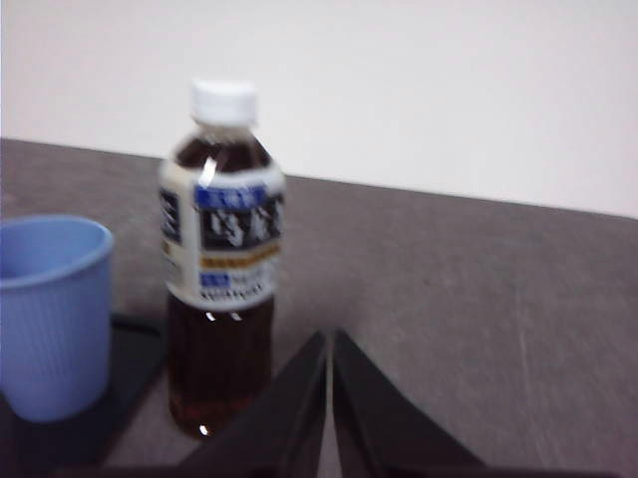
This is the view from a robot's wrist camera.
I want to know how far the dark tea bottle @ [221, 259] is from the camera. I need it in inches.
8.5 in.
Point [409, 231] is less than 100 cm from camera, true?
Yes.
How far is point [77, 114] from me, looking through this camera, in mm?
723 mm.
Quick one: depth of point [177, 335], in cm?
24.5 cm.
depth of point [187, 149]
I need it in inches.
8.3 in.
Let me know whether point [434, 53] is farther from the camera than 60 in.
No.
